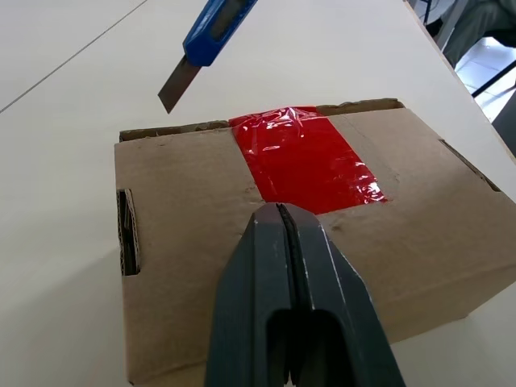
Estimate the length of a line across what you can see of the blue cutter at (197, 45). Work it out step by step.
Actual size ≈ 1.2 cm
Edge pixels: (186, 37), (214, 58)
Apparent size = √((214 − 186)² + (58 − 37)²) = 35 px
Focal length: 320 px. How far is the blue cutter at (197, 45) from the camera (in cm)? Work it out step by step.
Depth = focal length × actual size / apparent size = 320 × 1.2 / 35 = 11.0 cm
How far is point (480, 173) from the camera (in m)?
0.13
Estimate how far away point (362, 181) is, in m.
0.12
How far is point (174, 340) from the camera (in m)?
0.08
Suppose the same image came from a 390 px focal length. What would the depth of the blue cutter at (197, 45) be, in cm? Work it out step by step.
Depth = focal length × actual size / apparent size = 390 × 1.2 / 35 = 13.4 cm
